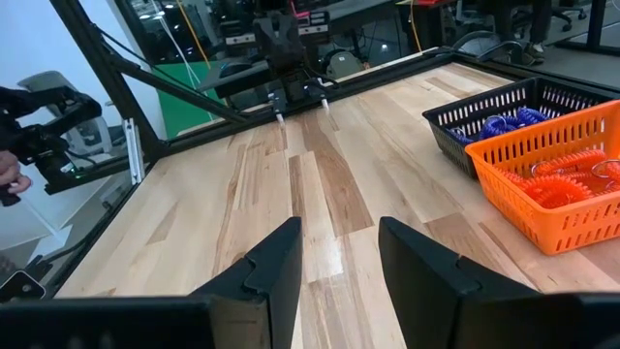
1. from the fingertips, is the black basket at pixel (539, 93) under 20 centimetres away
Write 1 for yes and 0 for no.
0
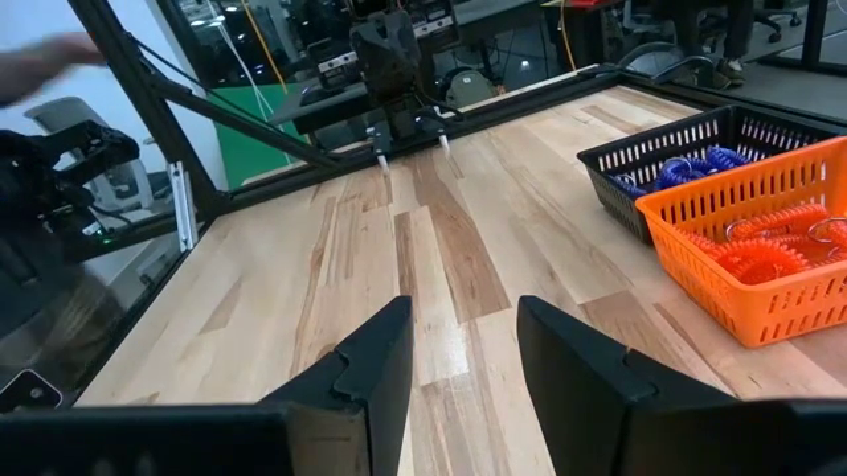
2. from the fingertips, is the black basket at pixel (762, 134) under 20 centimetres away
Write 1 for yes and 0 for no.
0
